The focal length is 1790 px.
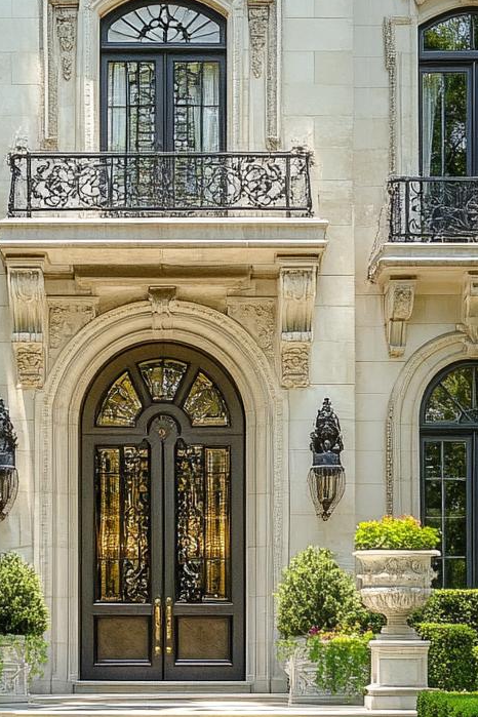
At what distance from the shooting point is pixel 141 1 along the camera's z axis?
65.9 ft

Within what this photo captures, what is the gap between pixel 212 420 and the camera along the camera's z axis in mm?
20384

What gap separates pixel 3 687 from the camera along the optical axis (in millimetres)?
17960

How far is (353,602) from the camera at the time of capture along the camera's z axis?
18.5 meters

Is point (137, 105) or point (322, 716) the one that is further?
point (137, 105)

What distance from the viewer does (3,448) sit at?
62.7ft

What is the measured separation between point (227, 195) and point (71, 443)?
3.31 metres

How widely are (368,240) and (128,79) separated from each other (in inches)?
128

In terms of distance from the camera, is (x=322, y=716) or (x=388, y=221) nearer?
(x=322, y=716)

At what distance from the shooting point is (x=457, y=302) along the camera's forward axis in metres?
20.1

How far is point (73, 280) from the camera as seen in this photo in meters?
19.7

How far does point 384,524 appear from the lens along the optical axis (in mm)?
17448

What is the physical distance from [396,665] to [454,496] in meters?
3.49

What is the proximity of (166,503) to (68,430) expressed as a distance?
1.38 meters

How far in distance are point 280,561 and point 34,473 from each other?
281 centimetres

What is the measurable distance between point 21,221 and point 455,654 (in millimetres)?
6251

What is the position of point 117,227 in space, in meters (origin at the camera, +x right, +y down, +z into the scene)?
(-1.28, -1.39, 18.82)

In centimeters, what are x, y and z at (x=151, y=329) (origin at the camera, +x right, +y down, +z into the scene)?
(-99, -32, 2011)

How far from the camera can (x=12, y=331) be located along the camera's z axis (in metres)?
19.4

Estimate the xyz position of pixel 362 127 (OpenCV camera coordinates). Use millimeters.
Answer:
(1397, -2603, 20123)
